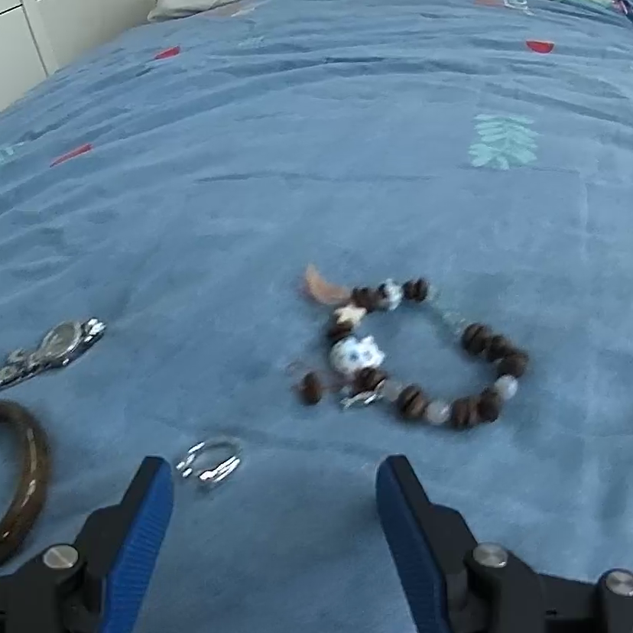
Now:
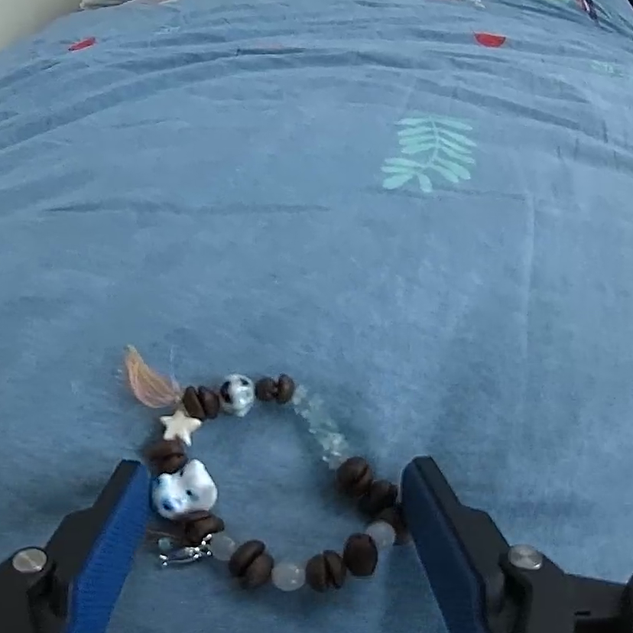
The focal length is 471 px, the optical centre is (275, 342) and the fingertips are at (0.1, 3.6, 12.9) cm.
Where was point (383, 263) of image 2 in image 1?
[483, 212]
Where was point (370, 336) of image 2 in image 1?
[480, 257]
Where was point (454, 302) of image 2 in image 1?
[534, 238]
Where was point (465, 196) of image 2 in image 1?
[534, 170]
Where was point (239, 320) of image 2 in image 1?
[389, 245]
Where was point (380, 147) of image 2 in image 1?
[464, 136]
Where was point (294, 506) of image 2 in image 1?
[440, 362]
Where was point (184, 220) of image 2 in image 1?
[326, 184]
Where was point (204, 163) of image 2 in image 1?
[329, 146]
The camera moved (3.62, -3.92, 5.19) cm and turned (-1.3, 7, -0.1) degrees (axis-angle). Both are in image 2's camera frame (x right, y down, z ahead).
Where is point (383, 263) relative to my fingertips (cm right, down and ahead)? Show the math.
Same point in image 1: (483, 212)
Lens distortion: too large to triangulate
Depth ≈ 16.5 cm
Right of the camera ≈ 3.9 cm
Down from the camera ≈ -2.9 cm
Offset = (right, down, depth) - fingertips = (3.9, -2.9, 16.5) - (0.1, 3.6, 12.9) = (3.8, -6.5, 3.6) cm
If I closed now, would that point be between the fingertips? no
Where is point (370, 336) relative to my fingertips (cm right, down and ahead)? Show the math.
Same point in image 1: (480, 257)
Lens distortion: too large to triangulate
Depth ≈ 14.3 cm
Right of the camera = (x - centre x) · depth / focal length = (370 - 275) · 14.3 / 471 = 2.9 cm
Down from the camera = (y - centre y) · depth / focal length = (336 - 342) · 14.3 / 471 = -0.2 cm
Offset = (right, down, depth) - fingertips = (2.9, -0.2, 14.3) - (0.1, 3.6, 12.9) = (2.8, -3.8, 1.4) cm
If I closed now, would that point be between the fingertips? no
